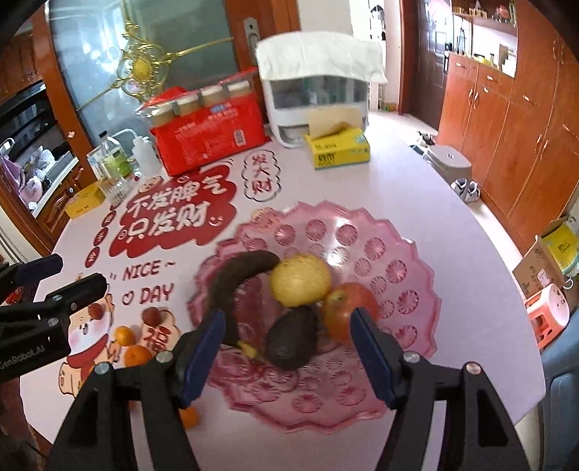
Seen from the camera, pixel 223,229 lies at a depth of 15.9 in.
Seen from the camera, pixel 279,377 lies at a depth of 8.3 in.
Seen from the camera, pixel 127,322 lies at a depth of 11.6 in.
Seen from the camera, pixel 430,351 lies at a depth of 6.6 in.
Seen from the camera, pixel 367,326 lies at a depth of 3.7 in.
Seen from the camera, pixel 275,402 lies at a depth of 6.8 in.
